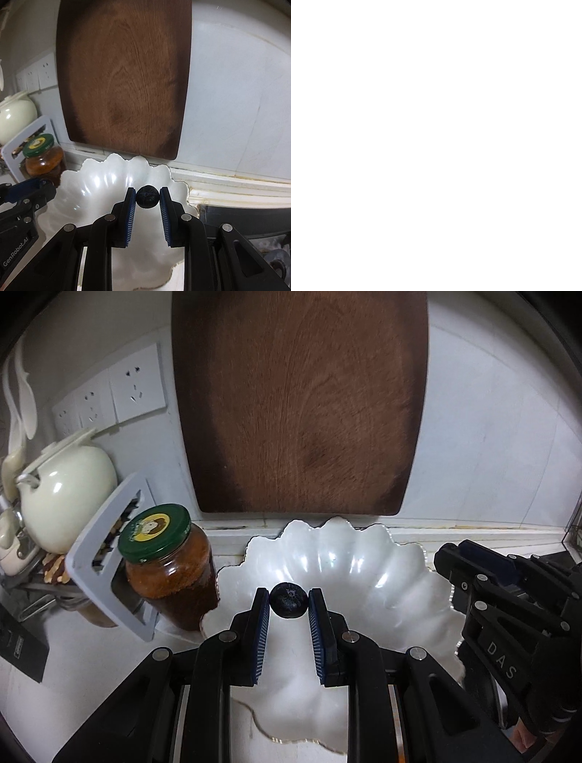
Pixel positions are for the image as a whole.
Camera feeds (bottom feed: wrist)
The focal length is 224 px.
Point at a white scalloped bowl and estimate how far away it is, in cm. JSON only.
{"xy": [382, 581], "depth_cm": 28.9}
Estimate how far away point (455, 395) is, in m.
0.181
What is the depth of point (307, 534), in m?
0.306
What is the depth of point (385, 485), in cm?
24.5
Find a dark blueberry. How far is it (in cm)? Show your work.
Position in the image: (288, 602)
Edges: (288, 582), (288, 619)
Apparent size = 619 − 582 = 37 px
True size ≈ 2.1 cm
Distance from the camera = focal length × true size / apparent size = 224 × 2.1 / 37 = 12.7 cm
